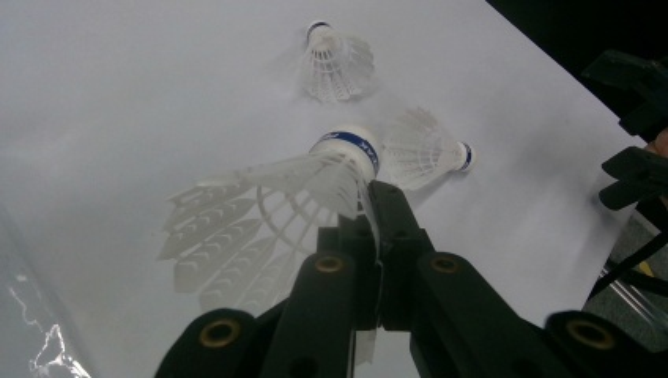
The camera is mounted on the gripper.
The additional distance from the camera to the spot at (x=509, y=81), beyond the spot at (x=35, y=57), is 0.15 metres.
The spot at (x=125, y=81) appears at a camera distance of 0.26 metres.
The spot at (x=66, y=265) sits 0.20 metres from the camera.
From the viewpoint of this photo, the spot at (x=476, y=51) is 0.40 metres away.
